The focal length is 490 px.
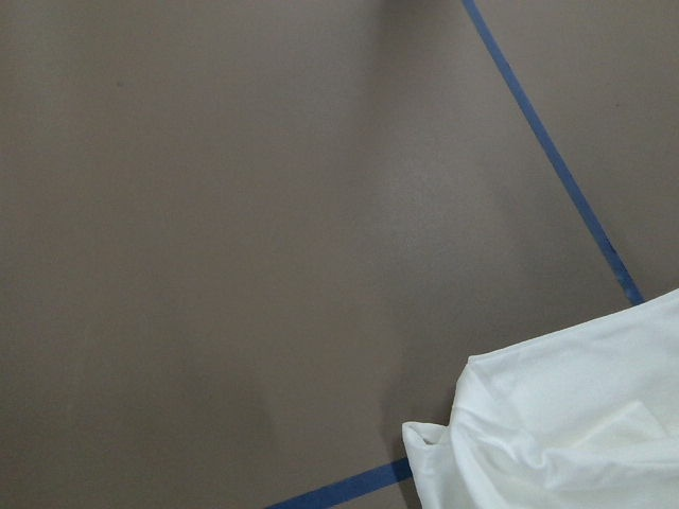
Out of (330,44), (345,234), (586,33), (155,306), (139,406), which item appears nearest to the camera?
(139,406)

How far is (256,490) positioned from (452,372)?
0.404 ft

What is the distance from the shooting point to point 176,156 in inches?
12.55

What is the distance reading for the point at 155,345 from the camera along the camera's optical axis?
0.271 meters

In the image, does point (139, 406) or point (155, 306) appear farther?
point (155, 306)

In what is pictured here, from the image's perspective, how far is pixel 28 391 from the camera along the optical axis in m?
0.255

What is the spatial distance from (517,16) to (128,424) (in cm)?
40.7

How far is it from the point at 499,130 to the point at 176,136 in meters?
0.224

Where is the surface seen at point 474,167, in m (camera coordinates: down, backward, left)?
(-0.062, -0.339, -0.093)

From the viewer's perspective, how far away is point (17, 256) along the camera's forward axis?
11.13 inches

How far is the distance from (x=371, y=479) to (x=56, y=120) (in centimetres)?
29.3

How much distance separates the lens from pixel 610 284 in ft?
1.034

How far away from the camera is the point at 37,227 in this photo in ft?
0.952

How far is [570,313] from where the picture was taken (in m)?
0.304

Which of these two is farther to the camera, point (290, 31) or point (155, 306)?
point (290, 31)

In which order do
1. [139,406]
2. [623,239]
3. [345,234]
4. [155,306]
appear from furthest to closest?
[623,239] → [345,234] → [155,306] → [139,406]

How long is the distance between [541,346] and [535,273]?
4.8 centimetres

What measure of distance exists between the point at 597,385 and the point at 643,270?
0.295ft

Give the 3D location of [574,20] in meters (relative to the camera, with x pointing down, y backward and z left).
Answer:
(-0.196, -0.407, -0.194)

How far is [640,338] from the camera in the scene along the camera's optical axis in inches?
11.73

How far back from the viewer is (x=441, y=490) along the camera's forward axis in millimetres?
254

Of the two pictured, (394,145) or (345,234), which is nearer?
(345,234)

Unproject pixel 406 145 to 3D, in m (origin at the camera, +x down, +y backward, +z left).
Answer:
(-0.077, -0.340, -0.046)
